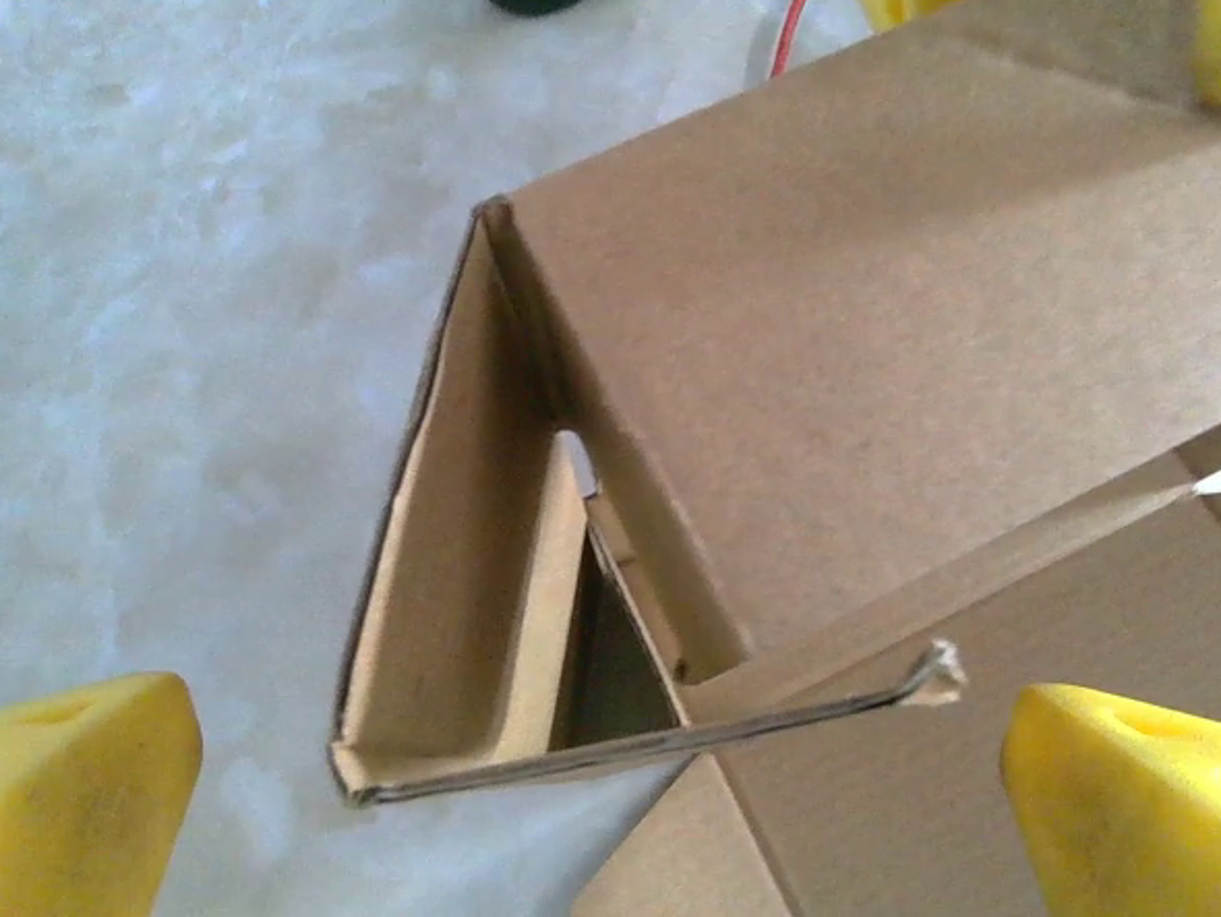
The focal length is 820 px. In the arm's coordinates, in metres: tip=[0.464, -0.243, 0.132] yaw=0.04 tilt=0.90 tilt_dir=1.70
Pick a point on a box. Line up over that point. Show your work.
Box: at (899, 336)
Where the gripper would land: (649, 771)
Gap right in the picture: about 0.030 m
Gap up in the picture: about 0.028 m
Picture right, in the arm's axes = (cos(yaw), sin(yaw)) = (cos(0.04), sin(0.04)) = (0.999, 0.040)
Picture up, in the arm's axes = (-sin(yaw), cos(yaw)) = (-0.040, 0.999)
Move = gap right * picture right + gap up * picture up = 0.030 * (0.999, 0.040) + 0.028 * (-0.040, 0.999) = (0.029, 0.029) m
Goal = tip + move = (0.464, -0.243) + (0.029, 0.029) = (0.493, -0.214) m
Length of the move = sqrt(0.029^2 + 0.029^2) = 0.041 m
Lined up before the move (within 0.02 m)? 0.041 >= 0.02, so no
